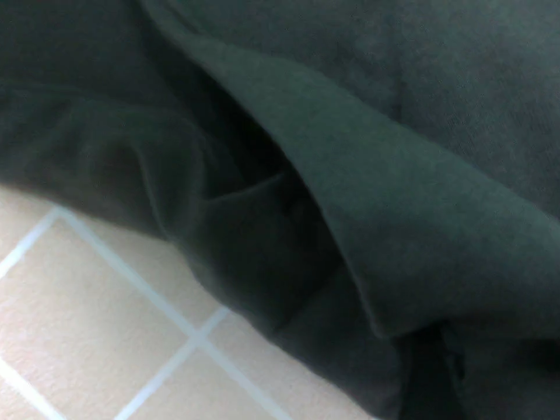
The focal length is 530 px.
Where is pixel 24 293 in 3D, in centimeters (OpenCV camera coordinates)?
(-6.4, 2.1, 14.0)

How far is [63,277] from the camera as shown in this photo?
139 mm

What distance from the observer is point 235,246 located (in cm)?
12.7

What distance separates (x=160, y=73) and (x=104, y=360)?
0.241 feet

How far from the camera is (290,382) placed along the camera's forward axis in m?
0.135

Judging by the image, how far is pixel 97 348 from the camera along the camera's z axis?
13.8 centimetres

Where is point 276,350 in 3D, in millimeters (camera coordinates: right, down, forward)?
(-1, 36, 135)

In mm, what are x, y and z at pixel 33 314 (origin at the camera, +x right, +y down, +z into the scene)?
(-62, 27, 140)

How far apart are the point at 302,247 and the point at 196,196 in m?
0.028

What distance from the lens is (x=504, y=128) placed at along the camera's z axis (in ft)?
0.417

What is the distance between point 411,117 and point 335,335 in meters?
0.057

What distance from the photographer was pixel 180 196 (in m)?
0.128

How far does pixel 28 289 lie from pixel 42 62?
56 millimetres

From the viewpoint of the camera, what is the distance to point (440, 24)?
0.423 ft

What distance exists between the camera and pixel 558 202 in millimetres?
127

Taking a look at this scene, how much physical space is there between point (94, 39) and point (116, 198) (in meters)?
0.039

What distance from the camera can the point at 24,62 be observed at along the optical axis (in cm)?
13.4

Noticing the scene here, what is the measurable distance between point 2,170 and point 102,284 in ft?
0.118
